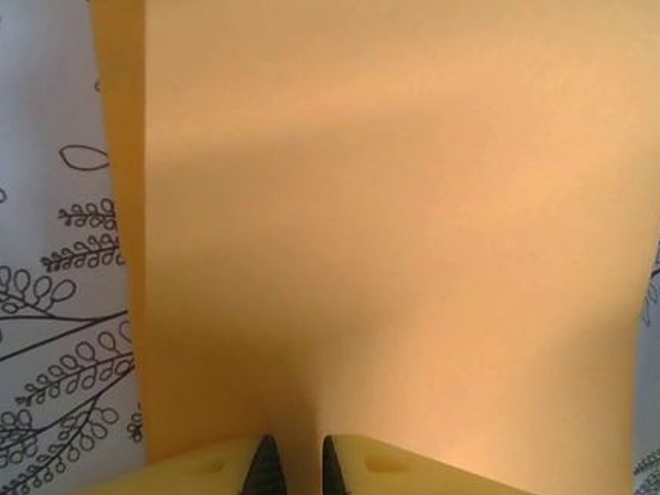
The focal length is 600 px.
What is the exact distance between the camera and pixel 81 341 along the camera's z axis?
7.9 cm

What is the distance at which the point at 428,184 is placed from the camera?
0.10 metres

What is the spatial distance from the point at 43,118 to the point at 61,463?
1.84 inches

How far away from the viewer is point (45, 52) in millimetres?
75

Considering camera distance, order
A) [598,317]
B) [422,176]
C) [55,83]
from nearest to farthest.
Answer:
[55,83]
[422,176]
[598,317]

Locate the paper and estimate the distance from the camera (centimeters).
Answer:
(399, 181), 9.7 centimeters

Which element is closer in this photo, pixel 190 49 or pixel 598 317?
pixel 190 49

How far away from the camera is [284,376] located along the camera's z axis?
3.62 inches

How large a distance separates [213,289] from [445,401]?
4.8 centimetres

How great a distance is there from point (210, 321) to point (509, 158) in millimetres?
61

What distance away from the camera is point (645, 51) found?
0.13m

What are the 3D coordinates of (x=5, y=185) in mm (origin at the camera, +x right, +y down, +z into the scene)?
(-42, -8, 74)

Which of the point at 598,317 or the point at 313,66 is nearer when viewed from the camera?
the point at 313,66

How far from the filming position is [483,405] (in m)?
0.11

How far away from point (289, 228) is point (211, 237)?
1.2cm

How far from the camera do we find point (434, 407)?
107 millimetres

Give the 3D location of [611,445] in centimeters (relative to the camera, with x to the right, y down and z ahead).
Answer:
(5.9, 4.1, 12.9)

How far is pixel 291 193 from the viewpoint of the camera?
8.9 cm
